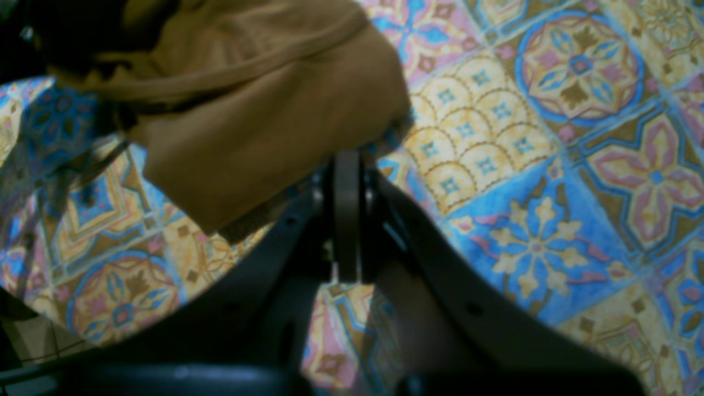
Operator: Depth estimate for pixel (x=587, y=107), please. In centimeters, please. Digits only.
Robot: 20.8
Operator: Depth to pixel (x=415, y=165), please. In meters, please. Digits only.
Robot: 0.213
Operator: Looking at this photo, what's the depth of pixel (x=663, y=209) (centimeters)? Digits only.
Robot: 19.2
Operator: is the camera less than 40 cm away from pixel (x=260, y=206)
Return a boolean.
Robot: true
